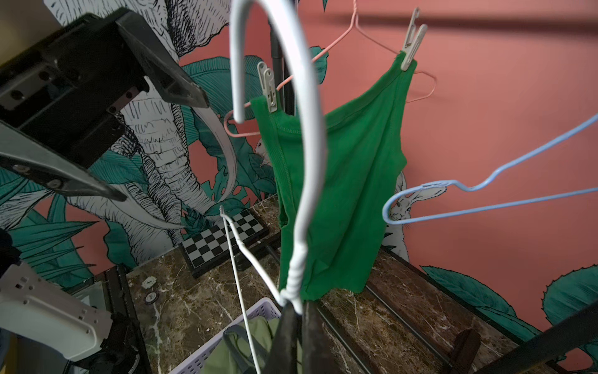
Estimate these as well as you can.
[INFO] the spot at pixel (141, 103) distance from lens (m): 0.547
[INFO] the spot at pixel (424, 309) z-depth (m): 0.596
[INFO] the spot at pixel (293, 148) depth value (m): 0.345
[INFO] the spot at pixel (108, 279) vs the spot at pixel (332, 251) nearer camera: spot at pixel (332, 251)
